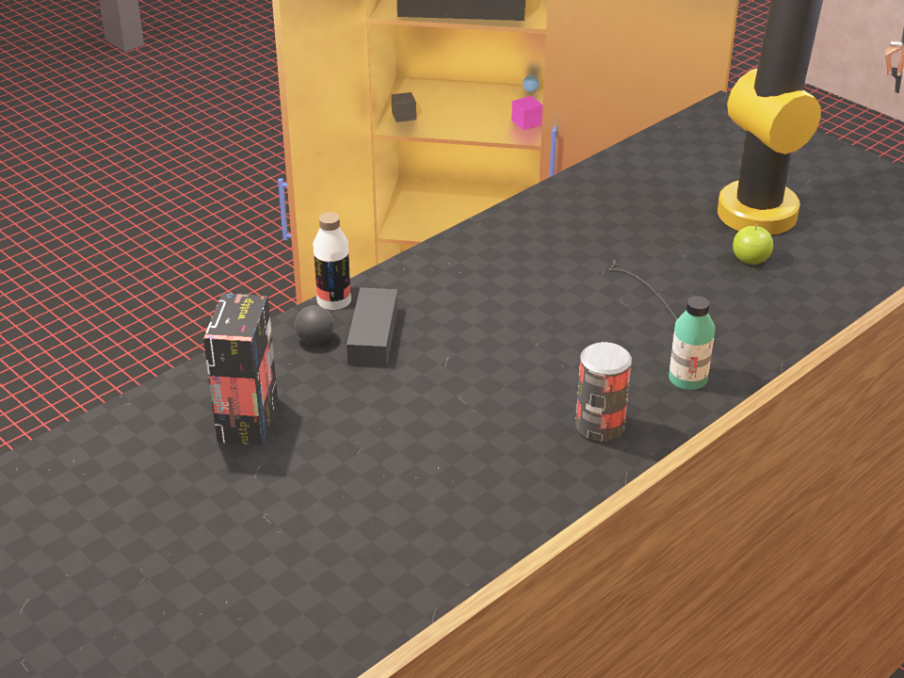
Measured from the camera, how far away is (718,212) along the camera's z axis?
2.283m

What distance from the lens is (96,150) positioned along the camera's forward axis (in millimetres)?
4187

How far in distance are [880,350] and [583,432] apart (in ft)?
1.334

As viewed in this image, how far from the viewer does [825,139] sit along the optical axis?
2.499 m

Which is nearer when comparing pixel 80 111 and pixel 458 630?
pixel 458 630

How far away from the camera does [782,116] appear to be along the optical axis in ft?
6.936

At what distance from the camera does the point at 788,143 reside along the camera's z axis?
7.065ft

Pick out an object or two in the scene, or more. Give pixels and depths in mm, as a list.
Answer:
- ball (314,325): 1972 mm
- can (603,392): 1785 mm

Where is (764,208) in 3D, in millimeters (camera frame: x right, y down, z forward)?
(505, -211, 2240)

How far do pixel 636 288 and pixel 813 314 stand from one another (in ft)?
0.874

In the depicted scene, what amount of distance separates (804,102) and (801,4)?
15.7cm

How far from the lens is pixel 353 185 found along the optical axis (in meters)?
3.074

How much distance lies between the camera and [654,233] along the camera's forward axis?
7.383 ft

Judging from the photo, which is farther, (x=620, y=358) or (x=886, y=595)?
(x=886, y=595)

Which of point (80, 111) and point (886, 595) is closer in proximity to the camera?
point (886, 595)

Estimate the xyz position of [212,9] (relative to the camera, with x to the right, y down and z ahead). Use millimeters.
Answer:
(-866, -1190, 5008)

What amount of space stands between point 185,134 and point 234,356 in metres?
2.662

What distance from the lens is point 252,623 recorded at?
1588mm
